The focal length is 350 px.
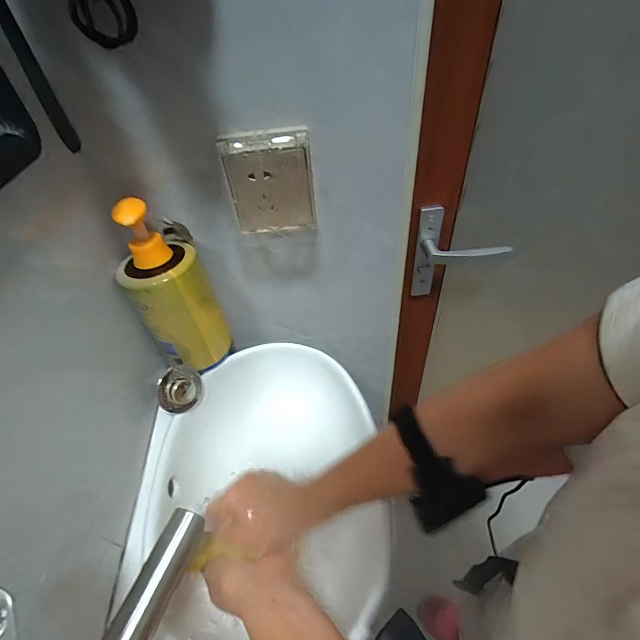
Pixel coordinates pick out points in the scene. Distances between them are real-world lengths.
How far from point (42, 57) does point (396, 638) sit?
545 mm

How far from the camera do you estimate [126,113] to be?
346 millimetres

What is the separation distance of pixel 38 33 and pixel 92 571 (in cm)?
46.3

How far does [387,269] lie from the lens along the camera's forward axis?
0.502m

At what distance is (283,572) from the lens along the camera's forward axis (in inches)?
11.77

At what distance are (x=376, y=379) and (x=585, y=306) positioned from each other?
0.466 meters

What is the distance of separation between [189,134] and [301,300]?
26.2 centimetres

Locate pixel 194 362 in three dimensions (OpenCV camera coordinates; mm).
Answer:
(-167, 57, 470)

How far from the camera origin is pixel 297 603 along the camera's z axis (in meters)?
0.277

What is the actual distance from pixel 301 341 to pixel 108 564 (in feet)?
1.231

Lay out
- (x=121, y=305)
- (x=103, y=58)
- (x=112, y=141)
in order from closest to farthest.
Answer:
(x=103, y=58)
(x=112, y=141)
(x=121, y=305)

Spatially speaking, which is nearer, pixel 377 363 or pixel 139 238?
pixel 139 238

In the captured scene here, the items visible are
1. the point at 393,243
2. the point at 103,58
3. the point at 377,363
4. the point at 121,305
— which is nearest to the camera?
the point at 103,58

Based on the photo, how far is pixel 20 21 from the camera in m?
0.290

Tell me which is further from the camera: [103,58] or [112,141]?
[112,141]

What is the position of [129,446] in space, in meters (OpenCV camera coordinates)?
(-0.218, 0.145, 0.403)

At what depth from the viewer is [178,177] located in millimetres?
394

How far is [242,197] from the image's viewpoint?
40.0 cm

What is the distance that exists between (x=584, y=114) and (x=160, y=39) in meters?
0.562

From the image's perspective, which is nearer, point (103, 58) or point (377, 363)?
point (103, 58)

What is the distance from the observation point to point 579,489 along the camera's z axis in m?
0.225

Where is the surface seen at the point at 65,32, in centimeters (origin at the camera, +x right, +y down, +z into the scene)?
(-21.4, -24.1, 29.7)

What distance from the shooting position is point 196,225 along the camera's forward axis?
1.425 feet
